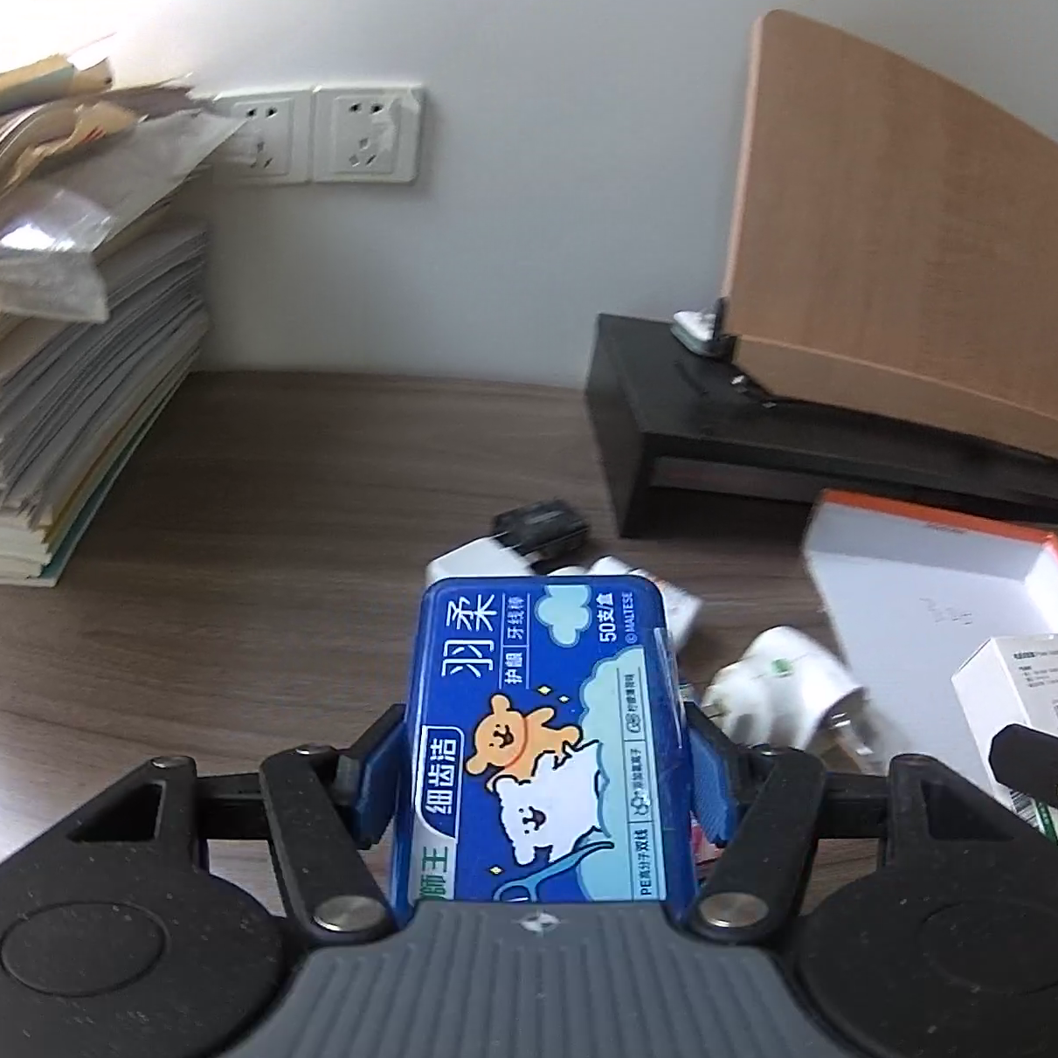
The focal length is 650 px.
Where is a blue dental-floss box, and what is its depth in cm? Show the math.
Pixel: (549, 787)
Opposite edges: (409, 749), (686, 744)
Size in the image = √((686 - 409)² + (749 - 744)²) = 277 px
True size ≈ 5.5 cm
Distance = focal length · true size / size in the image = 650 · 5.5 / 277 = 12.9 cm
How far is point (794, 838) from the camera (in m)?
0.074
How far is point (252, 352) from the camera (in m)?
0.512
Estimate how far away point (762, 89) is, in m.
0.314
